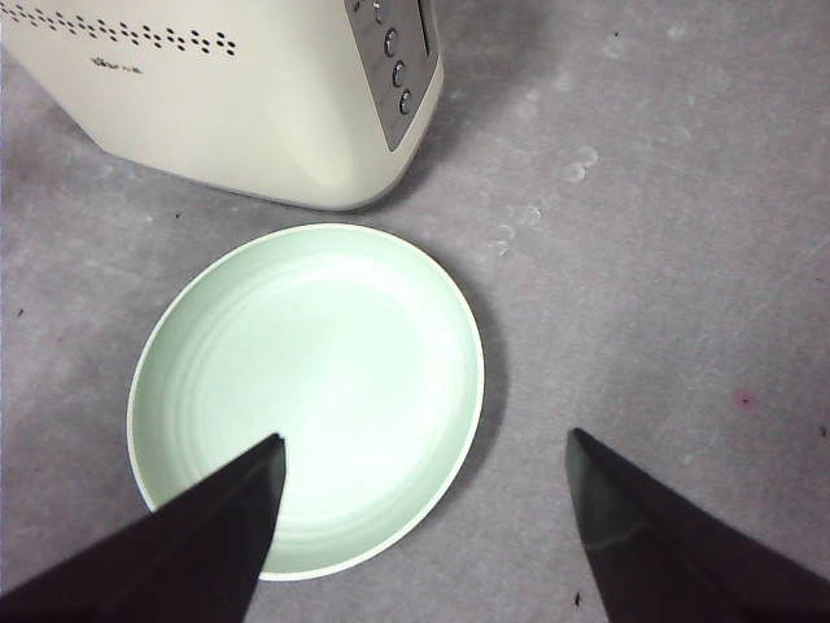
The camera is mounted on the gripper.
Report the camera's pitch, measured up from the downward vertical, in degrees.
27°
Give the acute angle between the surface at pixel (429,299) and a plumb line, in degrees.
45°
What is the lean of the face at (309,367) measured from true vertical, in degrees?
88°
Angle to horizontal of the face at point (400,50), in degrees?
86°
